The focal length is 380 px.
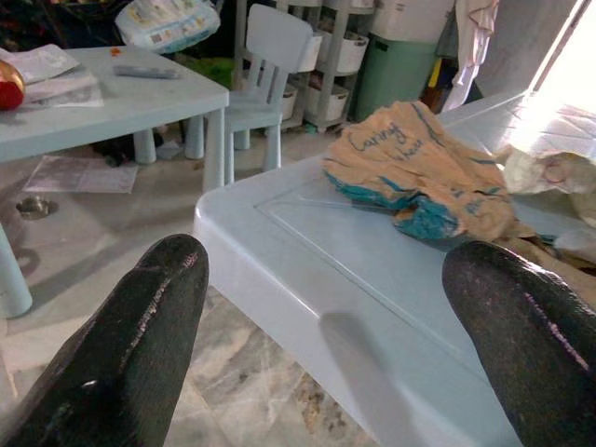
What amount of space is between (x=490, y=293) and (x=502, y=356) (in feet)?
0.04

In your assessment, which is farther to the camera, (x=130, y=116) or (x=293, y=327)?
(x=130, y=116)

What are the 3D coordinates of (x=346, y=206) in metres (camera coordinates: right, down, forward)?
(0.029, -0.011, 0.247)

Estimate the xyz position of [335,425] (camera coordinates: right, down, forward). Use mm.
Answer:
(76, 459, 861)

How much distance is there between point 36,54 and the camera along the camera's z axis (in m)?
0.99

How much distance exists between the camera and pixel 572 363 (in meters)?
0.06

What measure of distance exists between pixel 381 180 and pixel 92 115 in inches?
32.92

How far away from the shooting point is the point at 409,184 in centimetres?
23.4

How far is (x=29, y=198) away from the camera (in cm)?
117.3

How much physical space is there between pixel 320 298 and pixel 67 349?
0.13 meters

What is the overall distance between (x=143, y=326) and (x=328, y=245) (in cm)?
15.4

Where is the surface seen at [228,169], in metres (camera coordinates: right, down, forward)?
(-0.269, -0.197, 1.382)

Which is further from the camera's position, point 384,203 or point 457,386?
point 384,203

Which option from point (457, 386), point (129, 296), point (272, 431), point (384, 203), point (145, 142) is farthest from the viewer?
point (145, 142)

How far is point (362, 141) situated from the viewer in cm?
26.9

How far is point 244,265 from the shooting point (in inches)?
7.76

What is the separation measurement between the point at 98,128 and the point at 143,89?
220 mm

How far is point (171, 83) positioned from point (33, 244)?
1.967 feet

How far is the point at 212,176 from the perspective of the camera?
1.20 metres

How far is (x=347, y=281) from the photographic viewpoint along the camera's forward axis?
19.2cm

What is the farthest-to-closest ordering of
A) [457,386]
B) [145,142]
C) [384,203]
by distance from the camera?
[145,142]
[384,203]
[457,386]

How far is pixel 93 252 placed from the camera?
3.542 ft

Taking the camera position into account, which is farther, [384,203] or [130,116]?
[130,116]
